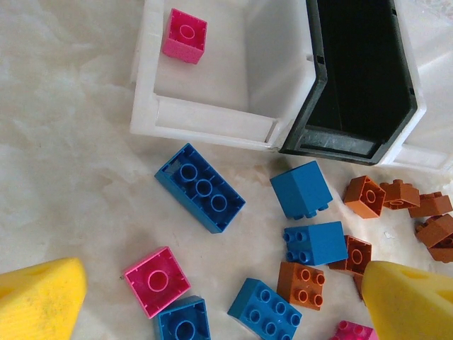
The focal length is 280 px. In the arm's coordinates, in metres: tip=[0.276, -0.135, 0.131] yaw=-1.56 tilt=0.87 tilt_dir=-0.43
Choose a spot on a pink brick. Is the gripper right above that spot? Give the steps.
Pink brick: pixel (156, 281)
Going straight down, the gripper lands at: (153, 267)
Error right in the image: about 0.002 m
Error up in the image: about -0.008 m
Image right, in the arm's axes = (cos(yaw), sin(yaw)) = (cos(-1.56), sin(-1.56)) = (0.011, -1.000)
Image up, in the arm's axes = (-sin(yaw), cos(yaw)) = (1.000, 0.011)
Move = error right * image right + error up * image up = 0.002 * (0.011, -1.000) + (-0.008) * (1.000, 0.011) = (-0.008, -0.002) m
Target = tip + move = (0.276, -0.135) + (-0.008, -0.002) = (0.268, -0.137) m
Length of the move = sqrt((-0.008)^2 + (-0.002)^2) = 0.008 m
Lined up (within 0.02 m)? 0.008 < 0.02, so yes
